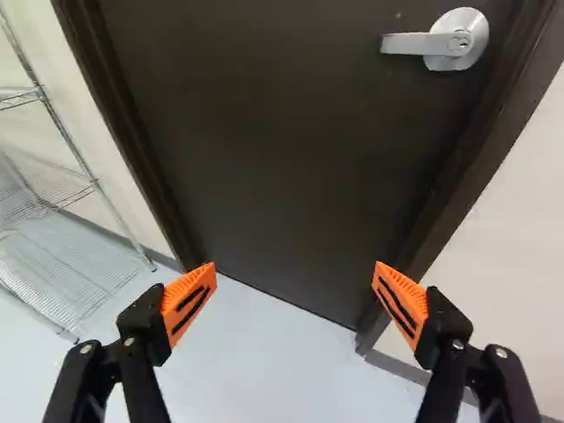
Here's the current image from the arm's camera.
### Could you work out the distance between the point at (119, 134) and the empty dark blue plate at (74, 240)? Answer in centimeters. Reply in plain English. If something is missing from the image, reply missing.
missing

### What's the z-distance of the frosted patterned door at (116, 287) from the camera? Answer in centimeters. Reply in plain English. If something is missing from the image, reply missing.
missing

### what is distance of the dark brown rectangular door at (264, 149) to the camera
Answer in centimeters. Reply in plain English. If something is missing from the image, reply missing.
The camera sees the dark brown rectangular door at (264, 149) at a depth of 55.9 centimetres.

